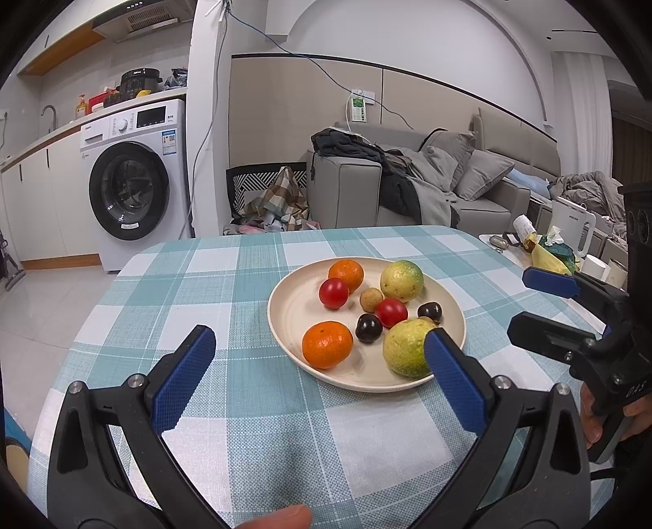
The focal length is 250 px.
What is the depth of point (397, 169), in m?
1.034
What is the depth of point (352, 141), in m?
0.984
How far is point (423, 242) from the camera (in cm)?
44.2
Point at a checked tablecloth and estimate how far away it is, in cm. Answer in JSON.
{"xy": [261, 415], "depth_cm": 15.2}
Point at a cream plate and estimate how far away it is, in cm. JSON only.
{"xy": [294, 318], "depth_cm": 24.8}
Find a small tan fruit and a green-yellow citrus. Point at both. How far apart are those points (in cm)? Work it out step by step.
Small tan fruit: pixel (371, 300), depth ≈ 24.7 cm
Green-yellow citrus: pixel (401, 281), depth ≈ 24.9 cm
Difference across the image ≈ 3.8 cm
Depth difference = 24.9 - 24.7 = 0.2 cm
Distance = √(difference across the image² + depth difference²) = √(3.8² + 0.2²) = 3.8 cm
